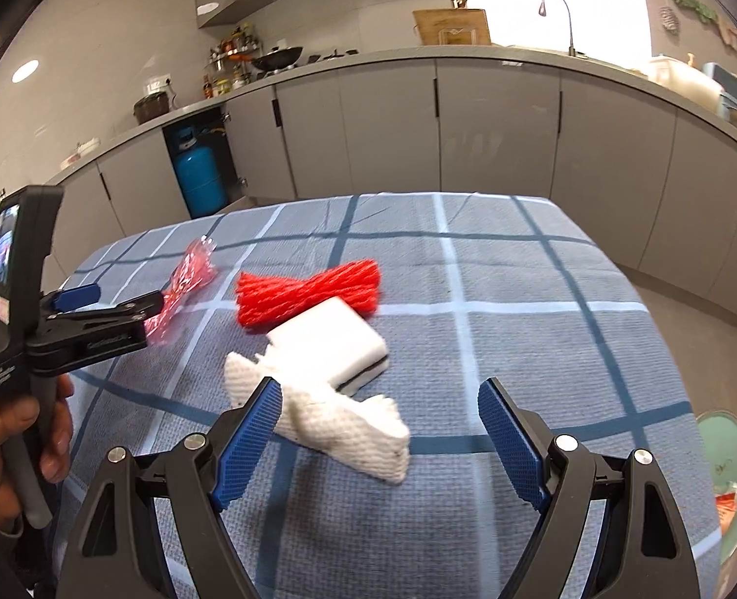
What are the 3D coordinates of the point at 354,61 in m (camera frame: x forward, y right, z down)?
(0.915, -0.063, -0.934)

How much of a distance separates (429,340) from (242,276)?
5.72 inches

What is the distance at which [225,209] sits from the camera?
1.725 meters

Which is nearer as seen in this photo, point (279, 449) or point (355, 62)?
point (279, 449)

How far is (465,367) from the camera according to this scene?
18.0 centimetres

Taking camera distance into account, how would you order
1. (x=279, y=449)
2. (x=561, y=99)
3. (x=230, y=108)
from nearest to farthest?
(x=279, y=449)
(x=561, y=99)
(x=230, y=108)

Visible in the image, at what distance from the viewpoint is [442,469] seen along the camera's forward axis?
134 mm

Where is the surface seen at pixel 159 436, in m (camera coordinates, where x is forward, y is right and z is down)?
(0.155, -0.146, 0.094)

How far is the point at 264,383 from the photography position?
10.9 cm

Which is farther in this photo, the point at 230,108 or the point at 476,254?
the point at 230,108

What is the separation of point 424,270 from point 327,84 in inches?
47.71

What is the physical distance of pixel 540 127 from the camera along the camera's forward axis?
2.478 ft

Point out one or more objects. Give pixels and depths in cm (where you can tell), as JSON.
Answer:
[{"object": "crinkled red cellophane wrapper", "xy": [189, 285], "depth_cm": 25.2}, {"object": "white foam block", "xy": [328, 346], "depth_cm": 17.2}, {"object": "checked tablecloth", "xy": [524, 324], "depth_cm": 19.7}, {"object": "white foam net sleeve", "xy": [339, 422]}, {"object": "red foam net", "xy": [308, 295]}, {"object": "green bin", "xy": [726, 471]}]

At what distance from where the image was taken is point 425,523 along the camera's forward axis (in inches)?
4.44

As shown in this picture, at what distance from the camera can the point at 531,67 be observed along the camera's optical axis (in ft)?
2.080

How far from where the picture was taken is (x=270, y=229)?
0.349 metres

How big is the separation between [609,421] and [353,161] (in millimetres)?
1337

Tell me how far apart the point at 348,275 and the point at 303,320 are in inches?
1.92
